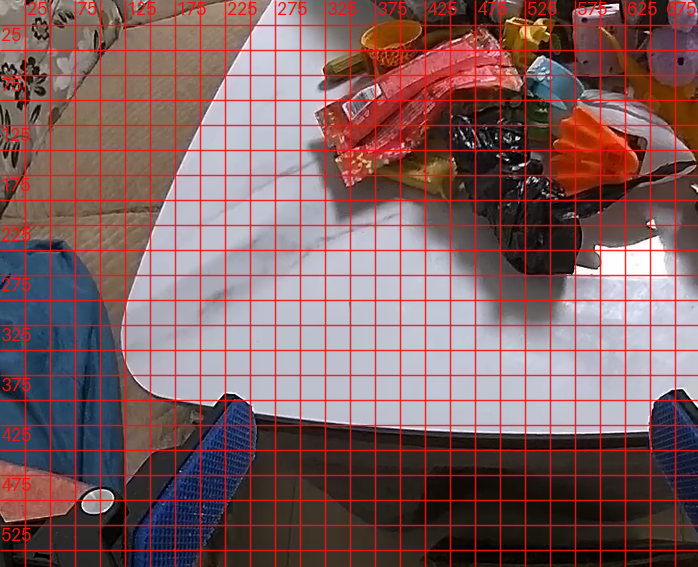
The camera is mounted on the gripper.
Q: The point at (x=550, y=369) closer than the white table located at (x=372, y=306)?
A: Yep.
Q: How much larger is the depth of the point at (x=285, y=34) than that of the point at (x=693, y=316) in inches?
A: 8.6
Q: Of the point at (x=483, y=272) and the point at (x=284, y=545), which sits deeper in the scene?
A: point at (x=284, y=545)
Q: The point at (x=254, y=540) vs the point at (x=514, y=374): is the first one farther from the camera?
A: Yep.
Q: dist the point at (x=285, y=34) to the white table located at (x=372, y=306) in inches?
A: 12.7
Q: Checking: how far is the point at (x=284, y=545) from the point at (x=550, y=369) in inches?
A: 32.3
